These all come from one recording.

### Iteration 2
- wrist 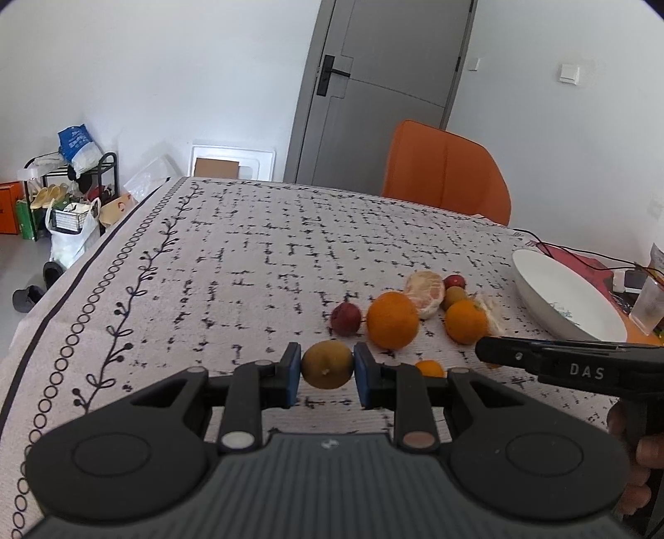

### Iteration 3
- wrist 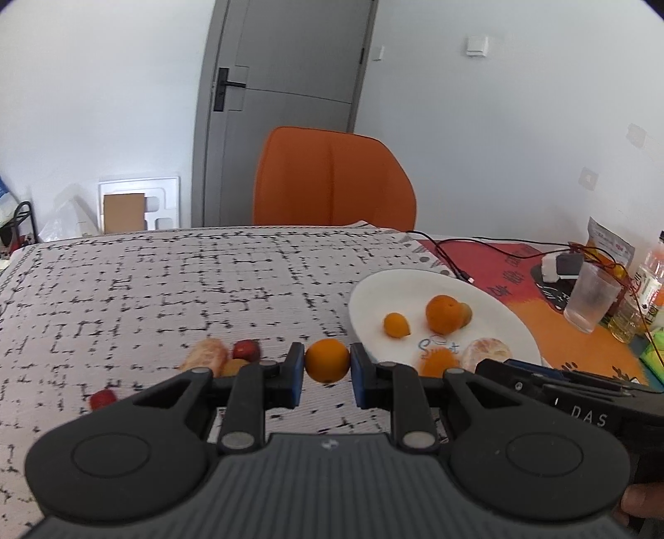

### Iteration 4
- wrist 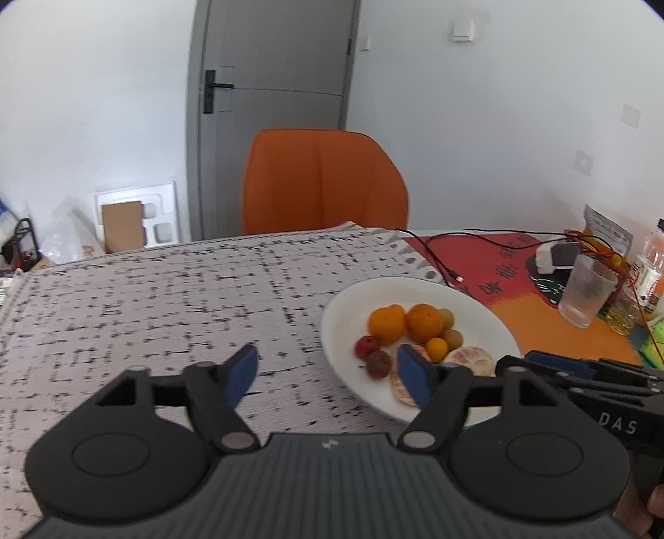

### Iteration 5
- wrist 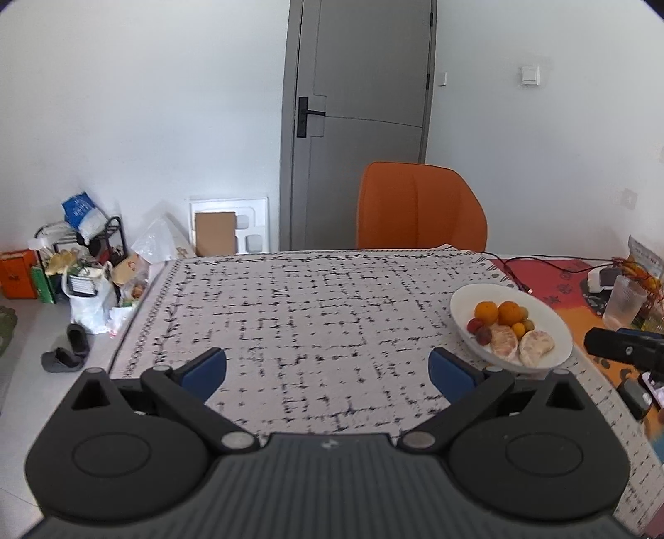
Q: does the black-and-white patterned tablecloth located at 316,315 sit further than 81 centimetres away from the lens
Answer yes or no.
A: no
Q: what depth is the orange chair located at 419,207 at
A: 92.9 centimetres
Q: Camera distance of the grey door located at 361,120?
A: 161.5 centimetres
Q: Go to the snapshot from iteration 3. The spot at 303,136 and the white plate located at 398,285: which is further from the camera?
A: the spot at 303,136
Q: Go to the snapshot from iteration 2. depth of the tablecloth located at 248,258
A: 28.0 centimetres
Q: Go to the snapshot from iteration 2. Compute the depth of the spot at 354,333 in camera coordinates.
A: 23.0 centimetres
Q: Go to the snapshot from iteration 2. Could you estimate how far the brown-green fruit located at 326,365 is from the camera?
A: 12.8 centimetres
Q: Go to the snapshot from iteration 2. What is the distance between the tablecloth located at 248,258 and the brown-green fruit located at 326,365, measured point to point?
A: 17.7 centimetres
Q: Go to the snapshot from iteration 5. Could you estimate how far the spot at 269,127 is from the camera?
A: 154.0 centimetres
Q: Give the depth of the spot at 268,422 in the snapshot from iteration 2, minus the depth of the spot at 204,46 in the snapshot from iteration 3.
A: -96.5 centimetres
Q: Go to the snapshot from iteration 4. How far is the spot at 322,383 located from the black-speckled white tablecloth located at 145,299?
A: 23.6 centimetres
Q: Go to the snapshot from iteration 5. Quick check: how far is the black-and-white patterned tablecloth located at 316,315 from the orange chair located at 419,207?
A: 64.5 centimetres
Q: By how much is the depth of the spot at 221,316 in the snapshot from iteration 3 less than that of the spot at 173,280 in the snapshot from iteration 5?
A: 21.0 centimetres
